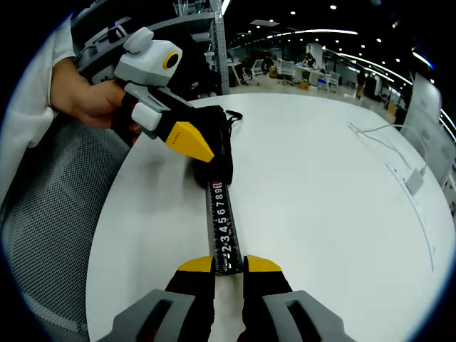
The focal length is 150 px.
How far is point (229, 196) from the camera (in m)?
0.181
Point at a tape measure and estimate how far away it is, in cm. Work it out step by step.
Pixel: (221, 220)
Edge pixels: (209, 230), (234, 226)
Apparent size = √((234 - 209)² + (230 - 226)²) = 25 px
Real size ≈ 2.4 cm
Depth = focal length · real size / apparent size = 150 · 2.4 / 25 = 14.4 cm
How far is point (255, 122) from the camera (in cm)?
30.6
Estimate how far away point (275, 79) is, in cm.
361.5
